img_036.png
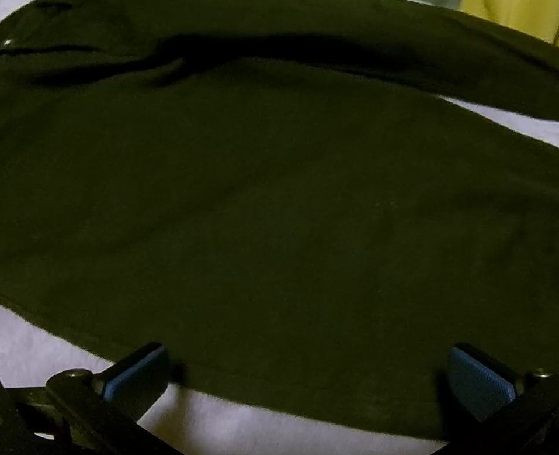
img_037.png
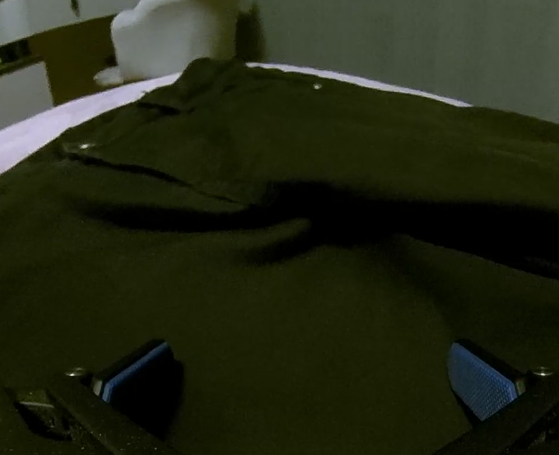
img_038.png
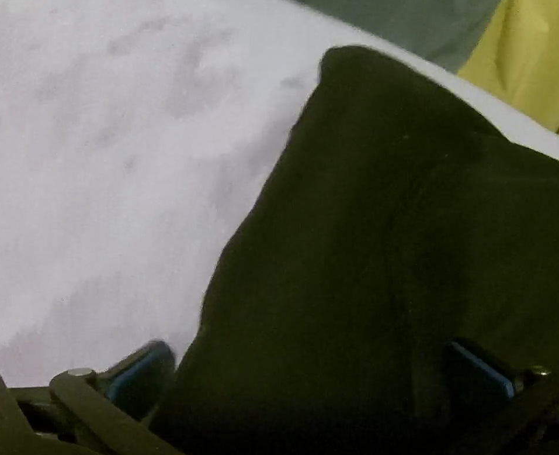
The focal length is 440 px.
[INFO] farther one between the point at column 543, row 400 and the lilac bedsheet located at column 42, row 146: The lilac bedsheet located at column 42, row 146.
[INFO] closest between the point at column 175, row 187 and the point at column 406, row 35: The point at column 175, row 187.
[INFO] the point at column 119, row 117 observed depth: 228mm.
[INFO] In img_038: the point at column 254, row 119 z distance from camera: 244mm.
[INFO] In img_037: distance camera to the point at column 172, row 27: 1157mm.
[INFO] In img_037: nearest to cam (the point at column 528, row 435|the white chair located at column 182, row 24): The point at column 528, row 435.
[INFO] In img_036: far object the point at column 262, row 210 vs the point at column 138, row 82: The point at column 138, row 82.
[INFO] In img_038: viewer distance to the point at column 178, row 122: 232mm.
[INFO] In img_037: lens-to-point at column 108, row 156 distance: 268mm.
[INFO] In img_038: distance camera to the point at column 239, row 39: 313mm.
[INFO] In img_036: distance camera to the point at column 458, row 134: 268mm.
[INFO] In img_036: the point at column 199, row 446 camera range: 158mm.
